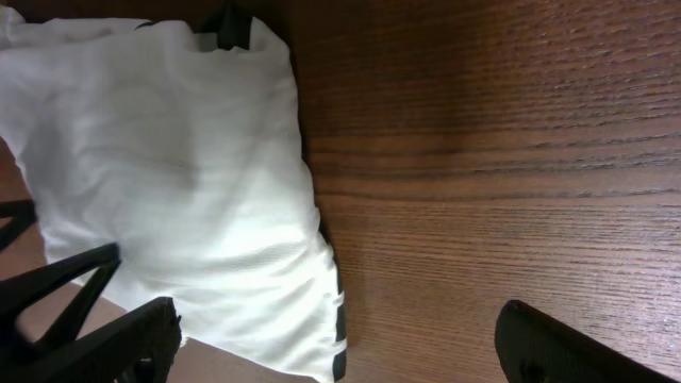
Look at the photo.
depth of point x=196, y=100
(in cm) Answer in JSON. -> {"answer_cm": 14.0}
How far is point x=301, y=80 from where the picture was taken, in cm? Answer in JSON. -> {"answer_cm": 15.0}
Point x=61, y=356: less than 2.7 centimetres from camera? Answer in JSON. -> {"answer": false}
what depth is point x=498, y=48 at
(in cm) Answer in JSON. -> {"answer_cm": 11.7}
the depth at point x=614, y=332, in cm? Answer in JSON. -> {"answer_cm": 13.3}
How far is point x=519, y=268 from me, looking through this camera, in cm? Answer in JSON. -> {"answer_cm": 13.9}
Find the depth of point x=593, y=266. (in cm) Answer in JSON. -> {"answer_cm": 12.8}
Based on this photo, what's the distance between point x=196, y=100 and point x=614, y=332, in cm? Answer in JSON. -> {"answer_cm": 18.9}
